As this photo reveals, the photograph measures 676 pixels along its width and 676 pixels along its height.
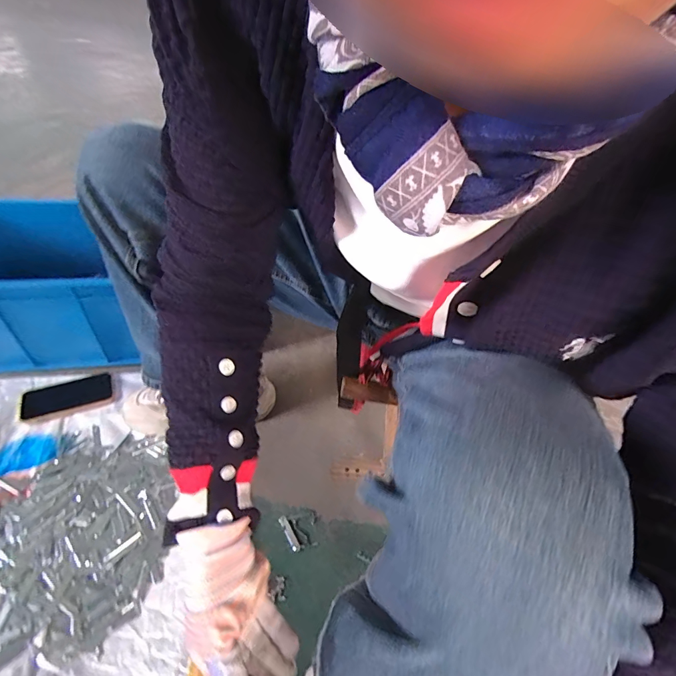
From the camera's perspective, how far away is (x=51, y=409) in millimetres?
691

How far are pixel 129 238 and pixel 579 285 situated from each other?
416 millimetres

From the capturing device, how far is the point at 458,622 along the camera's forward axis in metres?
0.154

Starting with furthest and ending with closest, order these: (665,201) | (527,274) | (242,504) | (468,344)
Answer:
(242,504), (468,344), (527,274), (665,201)

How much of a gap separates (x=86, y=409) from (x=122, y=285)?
0.321 meters

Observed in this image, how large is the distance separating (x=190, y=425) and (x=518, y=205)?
0.883ft

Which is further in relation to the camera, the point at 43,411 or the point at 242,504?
the point at 43,411

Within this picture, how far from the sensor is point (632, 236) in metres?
0.157

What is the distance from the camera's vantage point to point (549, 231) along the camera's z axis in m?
0.177

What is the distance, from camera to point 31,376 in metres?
0.732

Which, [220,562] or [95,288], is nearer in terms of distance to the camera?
[220,562]

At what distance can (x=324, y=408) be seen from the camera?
0.752m

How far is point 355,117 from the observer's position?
0.136m

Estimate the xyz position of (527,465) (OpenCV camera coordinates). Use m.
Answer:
(0.078, 0.053, 0.157)

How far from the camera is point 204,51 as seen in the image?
0.593ft

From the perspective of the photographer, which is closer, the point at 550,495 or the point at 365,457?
the point at 550,495

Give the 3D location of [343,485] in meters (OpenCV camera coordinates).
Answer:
(0.008, 0.247, 0.639)

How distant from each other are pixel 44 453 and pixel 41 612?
0.245 m

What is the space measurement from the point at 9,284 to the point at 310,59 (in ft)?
2.244

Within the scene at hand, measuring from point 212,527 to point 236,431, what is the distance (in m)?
0.073

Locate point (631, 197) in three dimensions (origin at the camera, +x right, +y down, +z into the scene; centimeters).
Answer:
(11.6, -5.6, 15.1)

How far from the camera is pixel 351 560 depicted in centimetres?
56.3

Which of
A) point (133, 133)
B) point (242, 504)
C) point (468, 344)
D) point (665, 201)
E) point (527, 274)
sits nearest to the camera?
point (665, 201)
